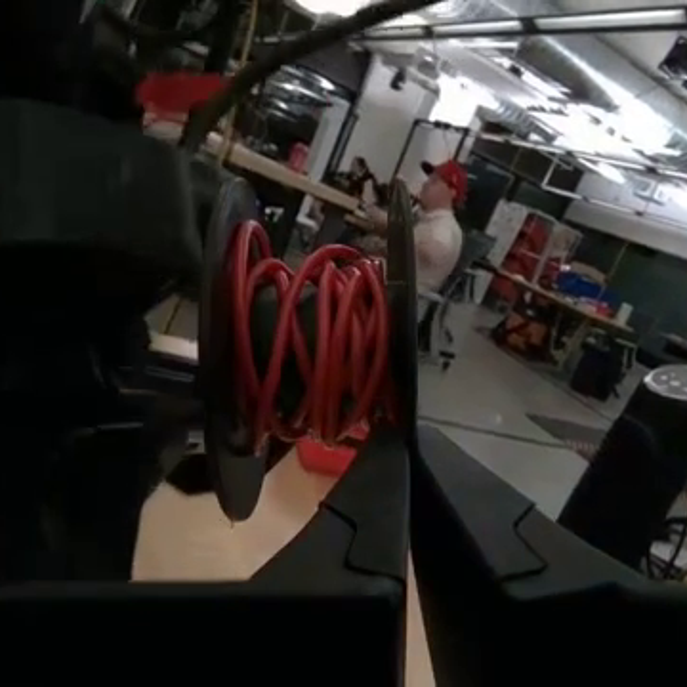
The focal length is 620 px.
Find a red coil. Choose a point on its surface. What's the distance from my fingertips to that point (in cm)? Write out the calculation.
Where the fingertips would meet: pixel (406, 451), depth ~ 10.9 cm
Red coil: pixel (344, 369), depth ~ 11.7 cm
Ahead = object depth - fingertip depth = 11.7 - 10.9 = 0.8 cm
Right of the fingertips ~ -1.1 cm
Down from the fingertips ~ -1.4 cm
Distance = sqrt(ahead**2 + right**2 + down**2) = sqrt(0.8**2 + (-1.1)**2 + (-1.4)**2) = 2.0 cm
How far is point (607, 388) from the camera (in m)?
5.16
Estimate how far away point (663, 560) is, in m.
2.28
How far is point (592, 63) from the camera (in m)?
4.50
